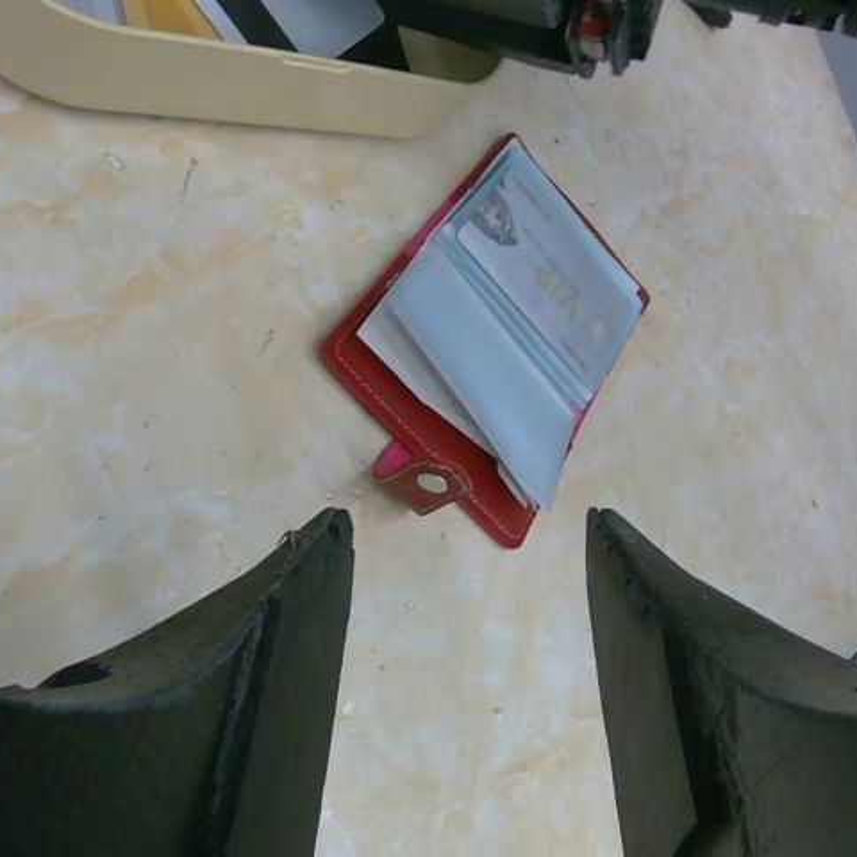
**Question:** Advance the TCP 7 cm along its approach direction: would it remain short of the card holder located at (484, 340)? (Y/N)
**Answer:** Y

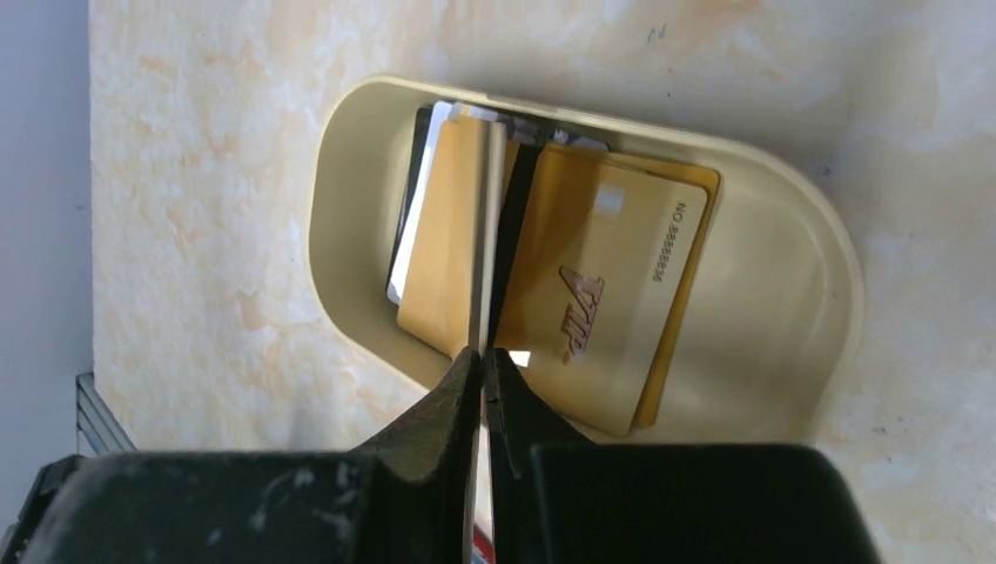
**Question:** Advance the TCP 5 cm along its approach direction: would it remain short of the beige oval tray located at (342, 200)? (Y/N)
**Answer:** Y

